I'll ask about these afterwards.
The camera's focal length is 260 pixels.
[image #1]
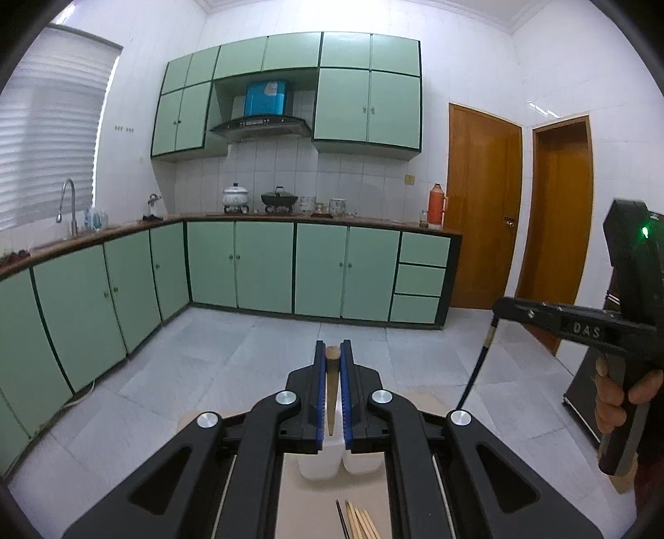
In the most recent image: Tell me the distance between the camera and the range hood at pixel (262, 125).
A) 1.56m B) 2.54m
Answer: A
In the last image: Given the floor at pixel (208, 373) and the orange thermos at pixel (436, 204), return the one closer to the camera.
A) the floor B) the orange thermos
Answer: A
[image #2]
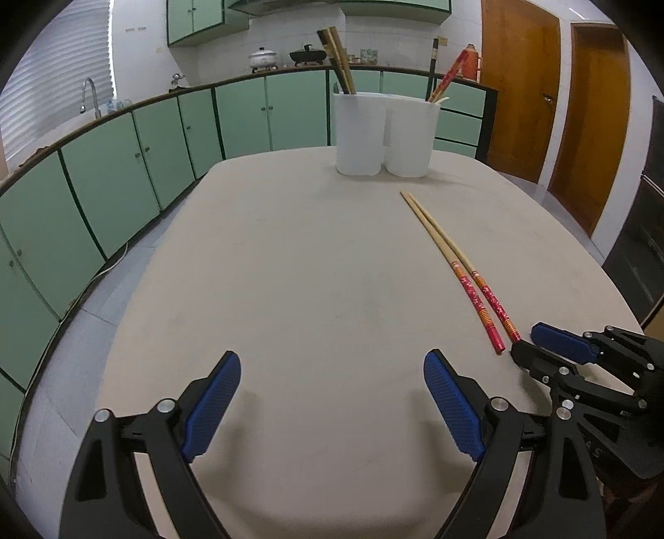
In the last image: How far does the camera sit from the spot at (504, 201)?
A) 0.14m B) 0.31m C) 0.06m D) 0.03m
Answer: B
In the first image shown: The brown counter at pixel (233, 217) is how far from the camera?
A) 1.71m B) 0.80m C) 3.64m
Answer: A
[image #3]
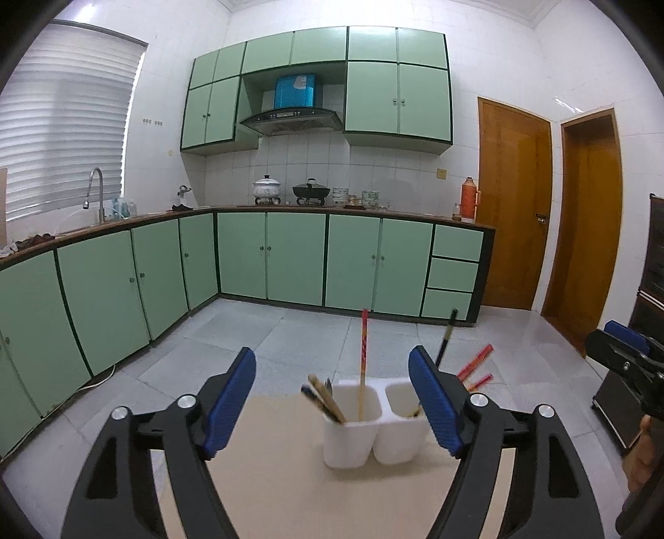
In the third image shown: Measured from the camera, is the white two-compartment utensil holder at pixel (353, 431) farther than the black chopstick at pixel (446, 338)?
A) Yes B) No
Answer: B
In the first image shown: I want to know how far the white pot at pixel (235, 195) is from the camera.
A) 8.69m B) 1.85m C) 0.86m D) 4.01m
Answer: B
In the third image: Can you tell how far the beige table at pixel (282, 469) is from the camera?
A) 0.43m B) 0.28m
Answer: B
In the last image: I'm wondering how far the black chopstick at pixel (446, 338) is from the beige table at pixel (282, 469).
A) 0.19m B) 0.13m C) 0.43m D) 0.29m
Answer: D
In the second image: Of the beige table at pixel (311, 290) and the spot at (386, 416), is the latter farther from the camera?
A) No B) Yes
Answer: A
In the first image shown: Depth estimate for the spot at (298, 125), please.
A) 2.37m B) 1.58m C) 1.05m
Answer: B
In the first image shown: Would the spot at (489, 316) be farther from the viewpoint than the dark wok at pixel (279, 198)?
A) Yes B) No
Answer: A
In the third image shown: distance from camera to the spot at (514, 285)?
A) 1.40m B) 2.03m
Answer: B
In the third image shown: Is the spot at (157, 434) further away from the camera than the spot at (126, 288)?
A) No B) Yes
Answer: A
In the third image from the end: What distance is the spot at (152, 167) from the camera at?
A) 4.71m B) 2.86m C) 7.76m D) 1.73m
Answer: D
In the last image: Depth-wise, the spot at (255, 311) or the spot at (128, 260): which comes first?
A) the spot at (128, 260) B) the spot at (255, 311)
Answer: A
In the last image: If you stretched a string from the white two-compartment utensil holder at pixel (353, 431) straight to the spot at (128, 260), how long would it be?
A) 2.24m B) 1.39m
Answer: B
